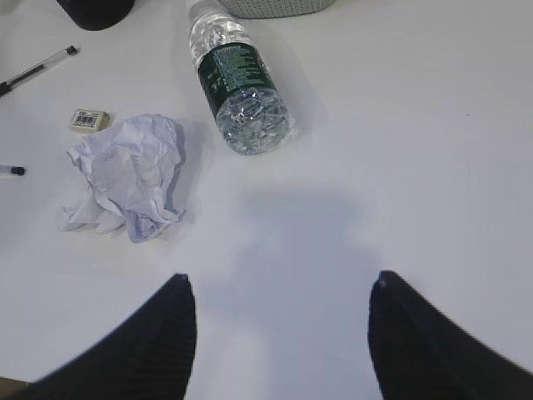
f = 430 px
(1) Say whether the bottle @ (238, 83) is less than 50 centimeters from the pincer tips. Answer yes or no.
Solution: yes
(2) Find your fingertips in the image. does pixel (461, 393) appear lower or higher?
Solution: lower
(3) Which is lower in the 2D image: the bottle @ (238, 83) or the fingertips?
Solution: the fingertips
